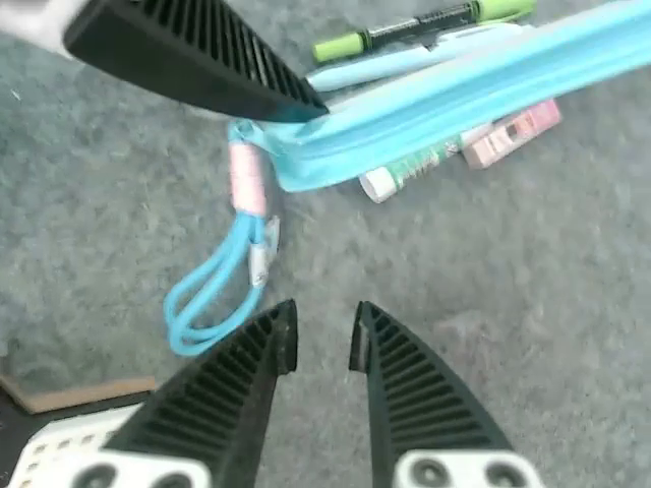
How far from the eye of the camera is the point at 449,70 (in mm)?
142

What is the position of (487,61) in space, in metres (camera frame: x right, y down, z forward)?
(0.047, -0.056, 0.142)

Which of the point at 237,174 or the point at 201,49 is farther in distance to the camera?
the point at 237,174

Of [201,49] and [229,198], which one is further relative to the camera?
[229,198]

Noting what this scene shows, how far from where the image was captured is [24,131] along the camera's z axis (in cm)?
23.0

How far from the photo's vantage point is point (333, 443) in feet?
0.897

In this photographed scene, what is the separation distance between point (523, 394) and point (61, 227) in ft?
0.954

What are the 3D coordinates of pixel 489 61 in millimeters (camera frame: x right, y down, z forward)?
(48, -57, 142)

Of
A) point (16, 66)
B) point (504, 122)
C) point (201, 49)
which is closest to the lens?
point (201, 49)

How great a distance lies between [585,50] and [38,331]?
0.272m

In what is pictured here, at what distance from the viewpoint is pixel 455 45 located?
0.873 ft

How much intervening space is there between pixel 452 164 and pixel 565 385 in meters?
0.167

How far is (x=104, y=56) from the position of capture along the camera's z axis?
10.1 cm

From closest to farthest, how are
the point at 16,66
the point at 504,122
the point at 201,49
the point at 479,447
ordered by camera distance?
1. the point at 479,447
2. the point at 201,49
3. the point at 16,66
4. the point at 504,122

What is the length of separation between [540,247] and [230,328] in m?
0.200

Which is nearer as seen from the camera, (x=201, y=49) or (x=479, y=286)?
(x=201, y=49)

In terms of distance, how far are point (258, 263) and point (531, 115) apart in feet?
0.608

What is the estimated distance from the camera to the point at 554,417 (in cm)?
30.6

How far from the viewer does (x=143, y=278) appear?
246mm

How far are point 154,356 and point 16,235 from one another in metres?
0.092

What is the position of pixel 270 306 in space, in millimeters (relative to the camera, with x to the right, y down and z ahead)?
(-37, 35, 261)

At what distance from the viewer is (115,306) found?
24.4 cm

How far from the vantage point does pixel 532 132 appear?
28.1 centimetres
